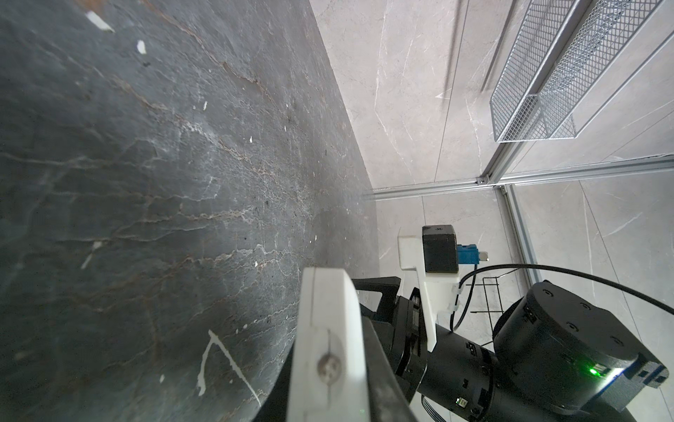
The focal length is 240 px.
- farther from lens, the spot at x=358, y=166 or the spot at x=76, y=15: spot at x=358, y=166
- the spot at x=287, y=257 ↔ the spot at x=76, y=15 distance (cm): 16.4
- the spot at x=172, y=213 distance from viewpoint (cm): 10.4
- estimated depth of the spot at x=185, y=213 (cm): 11.0
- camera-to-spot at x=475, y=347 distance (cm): 21.4
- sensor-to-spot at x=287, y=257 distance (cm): 19.8
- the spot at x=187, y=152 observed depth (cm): 11.4
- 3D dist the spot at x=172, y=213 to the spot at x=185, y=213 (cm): 0.6
